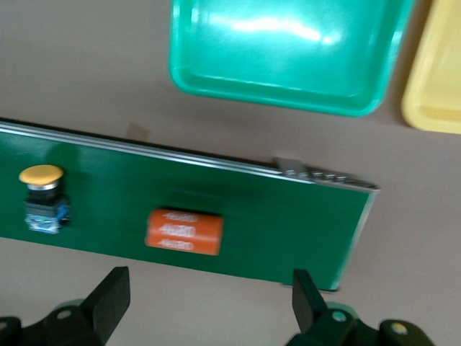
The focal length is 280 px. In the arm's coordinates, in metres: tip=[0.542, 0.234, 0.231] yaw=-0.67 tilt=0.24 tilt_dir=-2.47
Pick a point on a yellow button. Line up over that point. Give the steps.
Yellow button: pixel (44, 174)
Going straight down, the gripper lands at: (229, 177)
Error right in the image ≈ -0.210 m
Error up in the image ≈ 0.006 m
Image right, in the arm's axes = (cos(yaw), sin(yaw)) = (cos(-0.67), sin(-0.67)) = (0.784, -0.621)
Image up, in the arm's axes = (-sin(yaw), cos(yaw)) = (0.621, 0.784)
Move = error right · image right + error up · image up = -0.210 · (0.784, -0.621) + 0.006 · (0.621, 0.784) = (-0.161, 0.135) m
Target = tip + move = (0.542, 0.234) + (-0.161, 0.135) = (0.381, 0.369) m
Distance to move = √((-0.161)² + 0.135²) = 0.210 m
Already lined up (within 0.02 m)? 0.210 ≥ 0.02, so no
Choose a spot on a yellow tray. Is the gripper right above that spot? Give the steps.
Yellow tray: pixel (431, 106)
Going straight down, the gripper lands at: (229, 177)
Error right in the image ≈ 0.250 m
Error up in the image ≈ 0.072 m
Image right, in the arm's axes = (cos(yaw), sin(yaw)) = (cos(-0.67), sin(-0.67)) = (0.784, -0.621)
Image up, in the arm's axes = (-sin(yaw), cos(yaw)) = (0.621, 0.784)
Move = error right · image right + error up · image up = 0.250 · (0.784, -0.621) + 0.072 · (0.621, 0.784) = (0.241, -0.099) m
Target = tip + move = (0.542, 0.234) + (0.241, -0.099) = (0.783, 0.135) m
Distance to move = √(0.241² + (-0.099)²) = 0.261 m
Lined up (within 0.02 m)? 0.261 ≥ 0.02, so no
